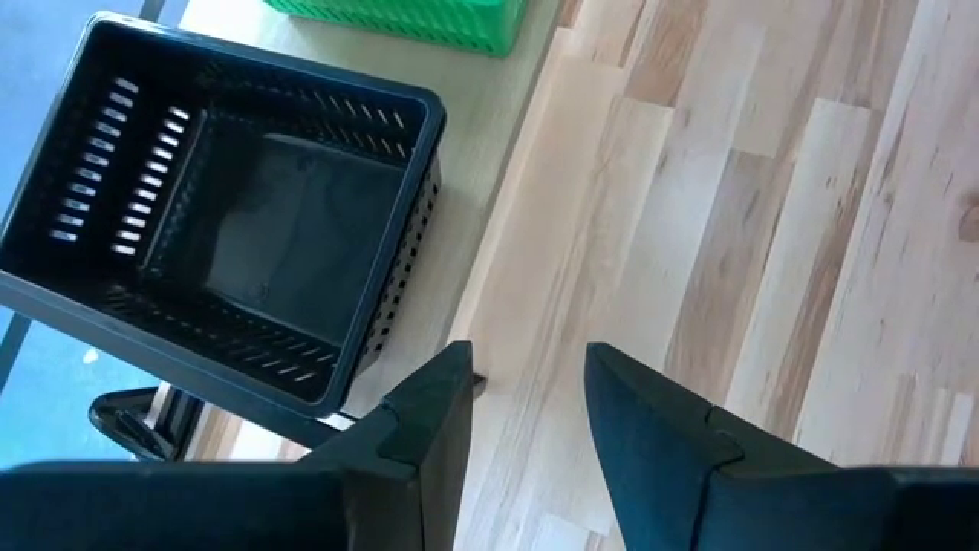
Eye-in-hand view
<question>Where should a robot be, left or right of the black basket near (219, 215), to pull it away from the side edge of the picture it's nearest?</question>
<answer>Right.</answer>
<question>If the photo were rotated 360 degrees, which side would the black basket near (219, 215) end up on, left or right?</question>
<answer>Left.</answer>
